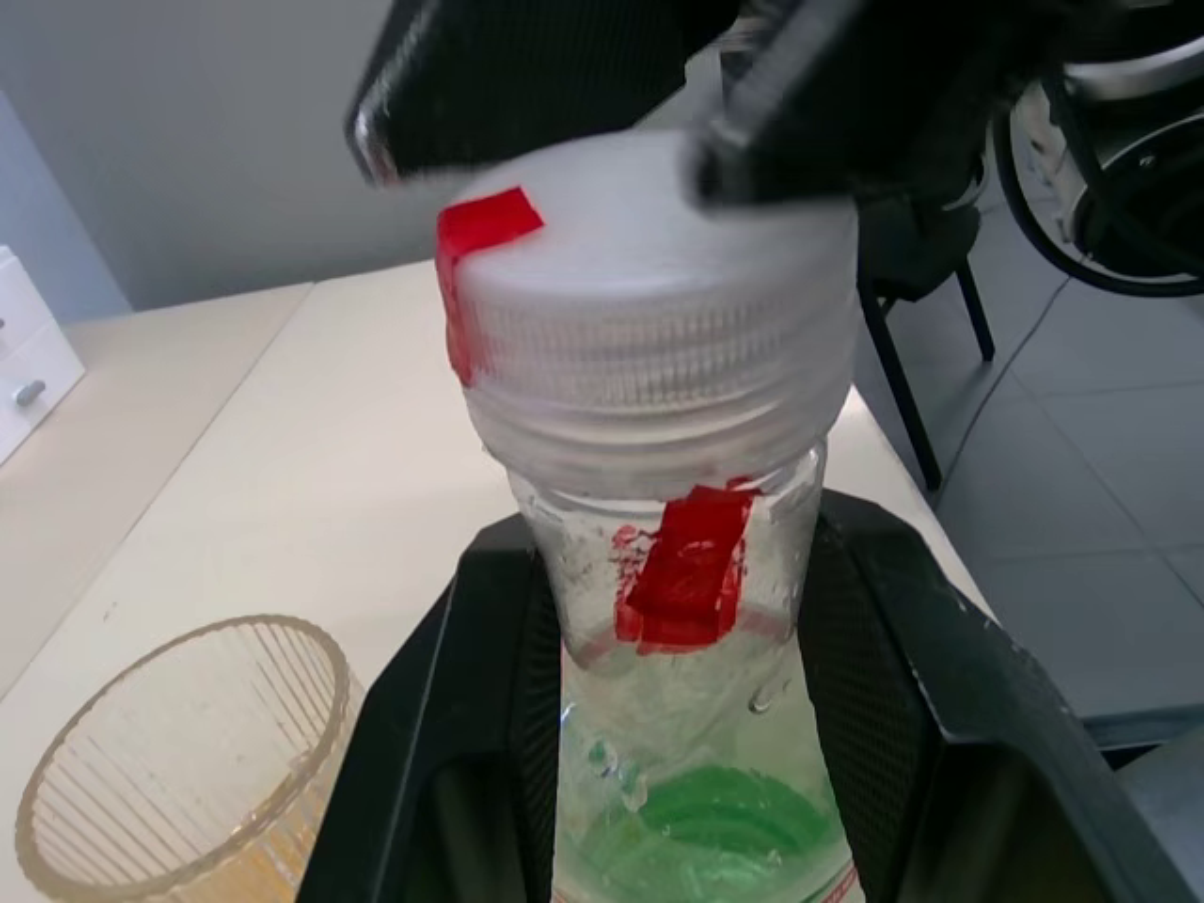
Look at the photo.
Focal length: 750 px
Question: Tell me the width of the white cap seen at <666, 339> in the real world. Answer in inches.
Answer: 1.3 in

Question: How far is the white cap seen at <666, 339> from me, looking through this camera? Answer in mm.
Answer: 54 mm

